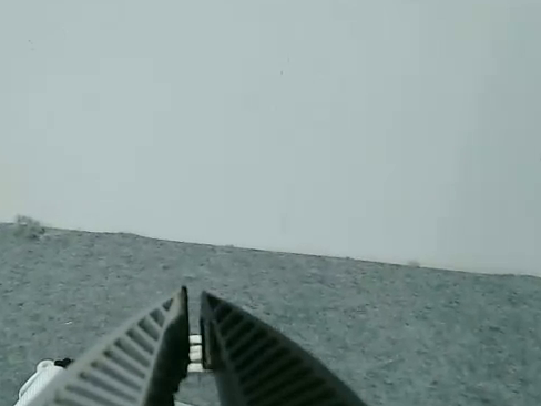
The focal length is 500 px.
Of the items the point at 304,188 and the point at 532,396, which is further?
the point at 304,188

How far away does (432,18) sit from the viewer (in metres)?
0.485

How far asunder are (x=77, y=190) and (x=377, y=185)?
0.362 m

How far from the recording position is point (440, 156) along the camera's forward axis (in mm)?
570

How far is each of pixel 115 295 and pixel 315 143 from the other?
0.888 feet

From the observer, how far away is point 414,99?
53.7 cm

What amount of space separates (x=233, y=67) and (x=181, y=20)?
0.069 meters

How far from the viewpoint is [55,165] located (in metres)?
0.586

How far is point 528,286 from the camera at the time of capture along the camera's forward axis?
58.7 centimetres

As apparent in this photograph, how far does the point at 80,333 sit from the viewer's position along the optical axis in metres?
0.429

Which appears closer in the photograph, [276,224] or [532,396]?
[532,396]

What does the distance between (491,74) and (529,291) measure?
0.247 m

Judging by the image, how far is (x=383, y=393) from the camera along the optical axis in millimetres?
416

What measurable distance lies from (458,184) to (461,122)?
0.245ft

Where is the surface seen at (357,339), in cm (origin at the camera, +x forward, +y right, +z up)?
(47.6, 8.2, -13.0)

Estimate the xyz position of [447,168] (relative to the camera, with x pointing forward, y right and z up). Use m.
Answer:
(0.577, 0.198, 0.039)

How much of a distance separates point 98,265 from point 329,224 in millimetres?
276

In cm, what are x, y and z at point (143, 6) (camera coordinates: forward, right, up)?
(49.5, -12.5, 19.3)

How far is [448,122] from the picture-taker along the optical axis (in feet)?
1.806

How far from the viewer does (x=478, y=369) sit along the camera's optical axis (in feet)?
1.513
